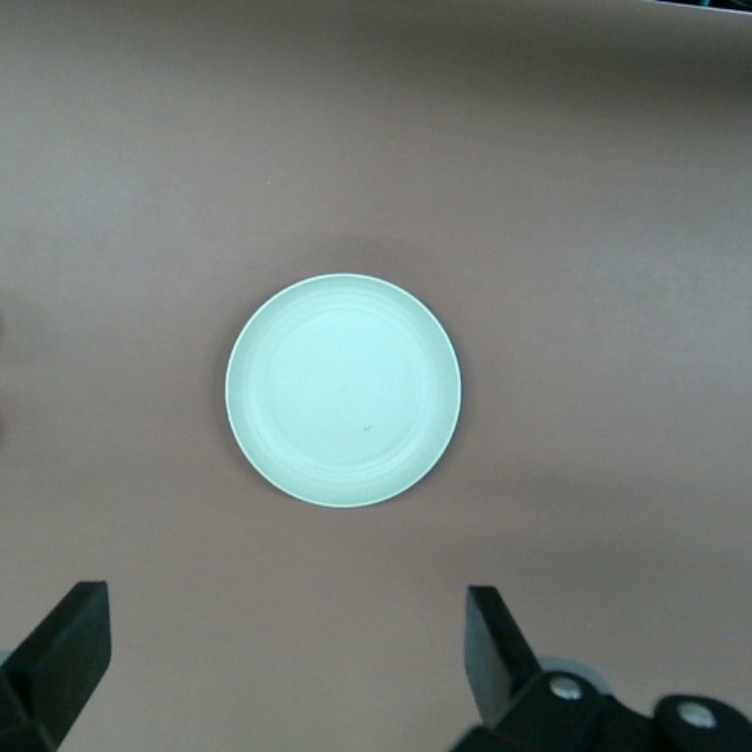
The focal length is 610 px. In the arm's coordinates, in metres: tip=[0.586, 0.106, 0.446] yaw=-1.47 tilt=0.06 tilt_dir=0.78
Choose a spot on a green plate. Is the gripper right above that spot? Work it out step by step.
Green plate: pixel (345, 379)
Where the gripper would land: (334, 407)
Gap right in the image ≈ 0.011 m
Gap up in the image ≈ 0.027 m
Image right, in the arm's axes = (cos(yaw), sin(yaw)) = (cos(-1.47), sin(-1.47)) = (0.101, -0.995)
Image up, in the arm's axes = (-sin(yaw), cos(yaw)) = (0.995, 0.101)
Move = gap right · image right + gap up · image up = 0.011 · (0.101, -0.995) + 0.027 · (0.995, 0.101) = (0.028, -0.008) m
New position = tip + move = (0.586, 0.106) + (0.028, -0.008) = (0.614, 0.098) m
Distance to move = √(0.028² + (-0.008)²) = 0.029 m
Lined up (within 0.02 m)? 0.029 ≥ 0.02, so no
